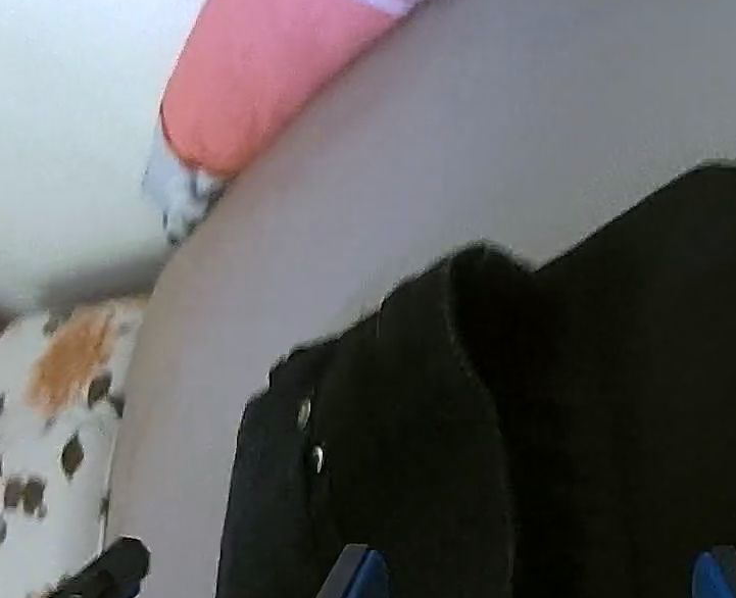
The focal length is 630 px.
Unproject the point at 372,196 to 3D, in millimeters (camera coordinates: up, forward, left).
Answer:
(65, 400, -1)

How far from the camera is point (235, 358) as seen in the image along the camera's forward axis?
484mm

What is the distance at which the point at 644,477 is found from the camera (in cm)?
14.9

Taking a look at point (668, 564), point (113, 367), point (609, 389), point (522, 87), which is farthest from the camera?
point (113, 367)

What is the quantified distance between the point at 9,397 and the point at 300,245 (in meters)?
0.66

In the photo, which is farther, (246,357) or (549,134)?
(246,357)

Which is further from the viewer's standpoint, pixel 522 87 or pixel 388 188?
pixel 388 188

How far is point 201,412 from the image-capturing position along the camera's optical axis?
505 mm

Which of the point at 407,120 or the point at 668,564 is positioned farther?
the point at 407,120

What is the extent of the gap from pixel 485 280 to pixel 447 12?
0.34 meters

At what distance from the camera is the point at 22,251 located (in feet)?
3.29

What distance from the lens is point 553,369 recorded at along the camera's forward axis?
0.17m

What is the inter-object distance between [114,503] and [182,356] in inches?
8.44

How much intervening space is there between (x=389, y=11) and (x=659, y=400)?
0.44m

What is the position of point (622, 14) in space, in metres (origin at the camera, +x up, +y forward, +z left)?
(0.148, 0.275, -0.117)

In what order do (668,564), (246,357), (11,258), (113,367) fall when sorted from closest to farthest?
1. (668,564)
2. (246,357)
3. (113,367)
4. (11,258)

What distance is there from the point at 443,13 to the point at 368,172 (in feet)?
0.49

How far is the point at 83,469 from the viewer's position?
2.364 ft

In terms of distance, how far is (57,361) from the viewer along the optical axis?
2.809 ft

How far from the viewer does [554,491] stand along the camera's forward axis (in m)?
0.16

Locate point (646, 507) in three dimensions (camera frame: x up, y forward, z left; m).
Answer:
(-0.054, 0.145, -0.071)

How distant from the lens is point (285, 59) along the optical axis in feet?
1.82

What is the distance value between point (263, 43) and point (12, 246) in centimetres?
70.5
